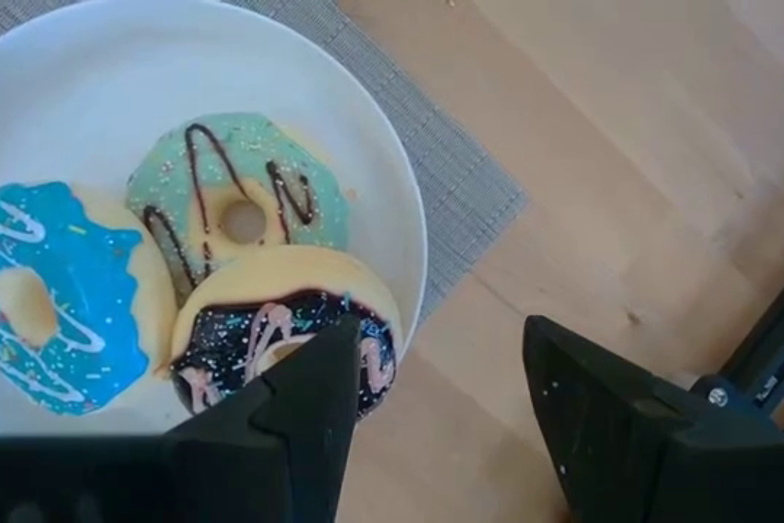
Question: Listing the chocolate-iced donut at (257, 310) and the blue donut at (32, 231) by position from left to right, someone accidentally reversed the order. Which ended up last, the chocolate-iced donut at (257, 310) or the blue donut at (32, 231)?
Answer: the blue donut

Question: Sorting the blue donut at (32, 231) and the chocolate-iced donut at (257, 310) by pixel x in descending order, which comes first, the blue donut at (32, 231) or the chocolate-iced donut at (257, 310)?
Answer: the chocolate-iced donut

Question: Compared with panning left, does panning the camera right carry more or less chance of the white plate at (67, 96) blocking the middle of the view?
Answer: less

